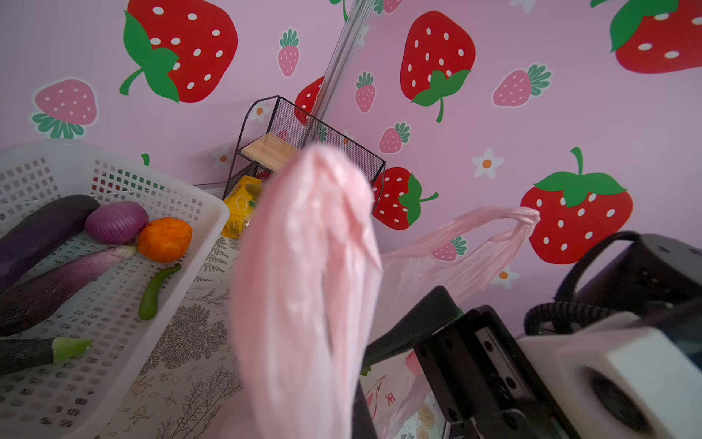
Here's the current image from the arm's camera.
How far does the camera sit from the surface at (301, 21)?
About 55.8 cm
How far does the camera sit from the surface at (343, 392)?
About 7.3 cm
How far does the camera sit from the surface at (94, 149)?
About 38.4 cm
How far does the camera sit from the surface at (614, 226)?
About 48.0 cm
How far does the camera sit from the surface at (542, 36)?
About 47.1 cm
How far does the camera sit from the surface at (223, 223)?
About 40.8 cm
how far away is the surface at (205, 357) from the camera in this shot
About 35.6 cm
